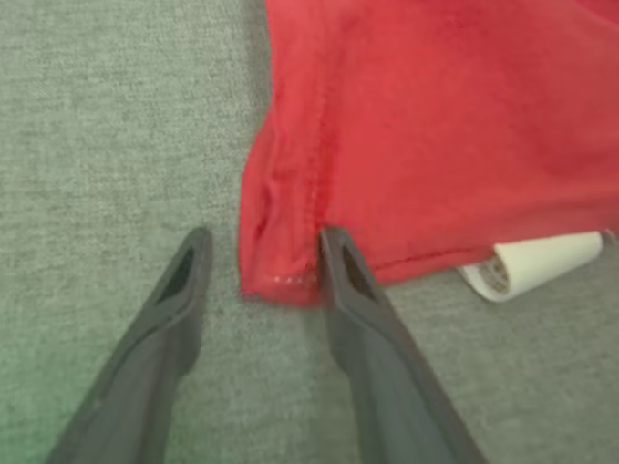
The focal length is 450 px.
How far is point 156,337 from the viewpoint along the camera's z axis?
0.077 meters

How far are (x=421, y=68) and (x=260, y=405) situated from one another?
4.30 inches

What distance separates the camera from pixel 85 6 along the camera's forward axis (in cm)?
12.7

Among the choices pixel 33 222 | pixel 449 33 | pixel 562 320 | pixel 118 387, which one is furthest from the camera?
pixel 449 33

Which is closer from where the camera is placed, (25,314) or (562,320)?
(25,314)

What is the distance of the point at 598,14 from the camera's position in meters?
0.166

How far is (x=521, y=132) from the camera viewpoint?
134mm

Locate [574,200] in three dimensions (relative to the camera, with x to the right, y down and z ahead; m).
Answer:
(0.070, -0.009, 0.125)

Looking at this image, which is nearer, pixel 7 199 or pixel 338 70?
pixel 7 199

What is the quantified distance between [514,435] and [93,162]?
114mm

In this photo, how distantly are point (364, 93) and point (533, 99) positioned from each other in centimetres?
5.0

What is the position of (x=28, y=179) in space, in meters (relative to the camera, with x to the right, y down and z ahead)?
(-0.067, -0.013, 0.098)

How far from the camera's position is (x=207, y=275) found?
3.66 inches

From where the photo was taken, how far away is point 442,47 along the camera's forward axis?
144 millimetres

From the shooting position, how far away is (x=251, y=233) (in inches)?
4.15

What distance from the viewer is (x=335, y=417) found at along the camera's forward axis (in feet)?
0.301

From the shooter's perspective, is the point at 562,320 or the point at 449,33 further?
the point at 449,33

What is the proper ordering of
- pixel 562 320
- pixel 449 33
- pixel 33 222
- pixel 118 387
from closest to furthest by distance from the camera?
1. pixel 118 387
2. pixel 33 222
3. pixel 562 320
4. pixel 449 33

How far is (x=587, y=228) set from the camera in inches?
4.93

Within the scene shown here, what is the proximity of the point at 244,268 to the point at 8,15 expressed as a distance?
106 millimetres

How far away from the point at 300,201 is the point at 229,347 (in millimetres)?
39

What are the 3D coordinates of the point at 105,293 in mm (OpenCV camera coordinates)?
(-44, 13, 91)

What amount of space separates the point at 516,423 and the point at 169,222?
3.50 inches
